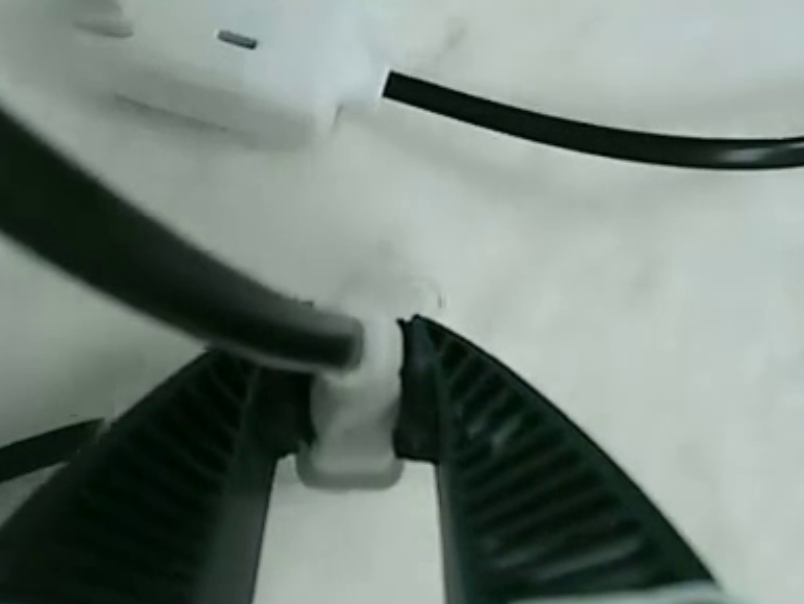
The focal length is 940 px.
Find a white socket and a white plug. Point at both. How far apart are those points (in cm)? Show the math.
White socket: at (244, 40), depth: about 15.6 cm
White plug: at (346, 436), depth: about 12.4 cm
Offset across the image: about 6.1 cm
Depth offset = 15.6 - 12.4 = 3.2 cm
Total distance = sqrt(offset across the image^2 + depth offset^2) = sqrt(6.1^2 + 3.2^2) = 6.9 cm
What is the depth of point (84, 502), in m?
0.095
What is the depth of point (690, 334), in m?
0.169
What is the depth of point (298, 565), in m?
0.149
